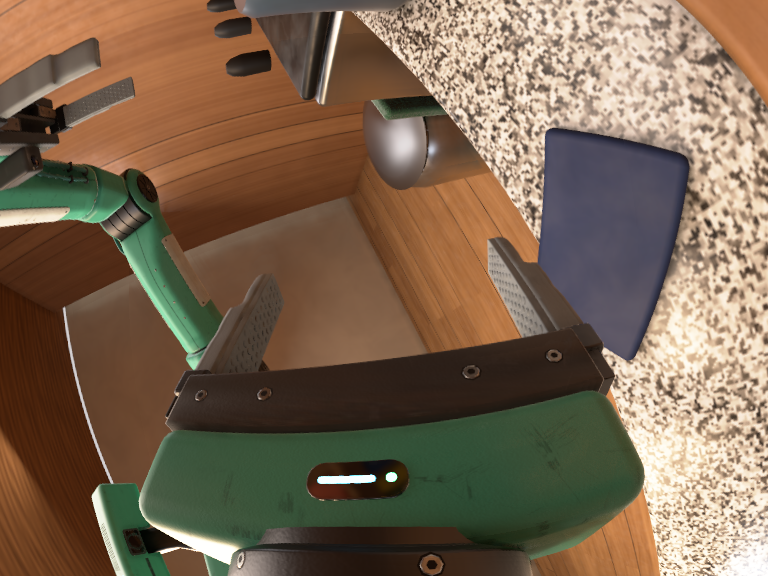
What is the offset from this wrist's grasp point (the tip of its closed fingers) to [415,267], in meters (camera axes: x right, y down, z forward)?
(0.226, -0.138, 2.137)

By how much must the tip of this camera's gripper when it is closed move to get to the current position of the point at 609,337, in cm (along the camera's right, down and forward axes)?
(14.4, 4.0, 0.5)

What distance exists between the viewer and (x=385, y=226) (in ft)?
8.105

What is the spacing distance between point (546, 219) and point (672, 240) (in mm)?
83

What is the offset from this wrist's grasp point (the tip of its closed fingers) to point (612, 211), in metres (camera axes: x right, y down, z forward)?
(0.126, -0.033, -0.022)

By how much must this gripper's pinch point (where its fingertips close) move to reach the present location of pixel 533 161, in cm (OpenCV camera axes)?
(10.1, -7.6, 2.5)

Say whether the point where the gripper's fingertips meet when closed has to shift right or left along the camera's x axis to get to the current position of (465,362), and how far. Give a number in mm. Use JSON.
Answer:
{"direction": "right", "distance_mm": 21}

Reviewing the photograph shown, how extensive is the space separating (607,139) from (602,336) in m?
0.120

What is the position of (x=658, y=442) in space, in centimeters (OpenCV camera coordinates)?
(19.6, 11.1, 15.5)

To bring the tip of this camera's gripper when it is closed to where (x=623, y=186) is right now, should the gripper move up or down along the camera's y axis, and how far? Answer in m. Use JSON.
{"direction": "up", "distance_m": 0.044}

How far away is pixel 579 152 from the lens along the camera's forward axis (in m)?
0.146

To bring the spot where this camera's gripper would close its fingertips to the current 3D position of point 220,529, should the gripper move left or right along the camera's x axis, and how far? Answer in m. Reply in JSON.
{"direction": "left", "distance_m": 0.030}

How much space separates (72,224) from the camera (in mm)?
1227

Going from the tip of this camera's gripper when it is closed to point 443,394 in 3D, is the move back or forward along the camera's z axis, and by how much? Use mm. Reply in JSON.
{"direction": "back", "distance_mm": 98}

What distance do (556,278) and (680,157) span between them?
4.52 inches

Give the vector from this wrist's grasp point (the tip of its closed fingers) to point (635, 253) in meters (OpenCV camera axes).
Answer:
(0.137, -0.010, -0.027)

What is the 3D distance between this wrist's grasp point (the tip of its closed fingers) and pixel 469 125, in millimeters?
148

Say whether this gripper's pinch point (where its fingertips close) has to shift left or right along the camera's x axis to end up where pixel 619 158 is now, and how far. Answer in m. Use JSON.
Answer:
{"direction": "right", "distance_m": 0.122}

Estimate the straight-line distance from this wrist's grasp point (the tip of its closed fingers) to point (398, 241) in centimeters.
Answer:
224.2

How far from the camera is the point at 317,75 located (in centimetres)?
37.9
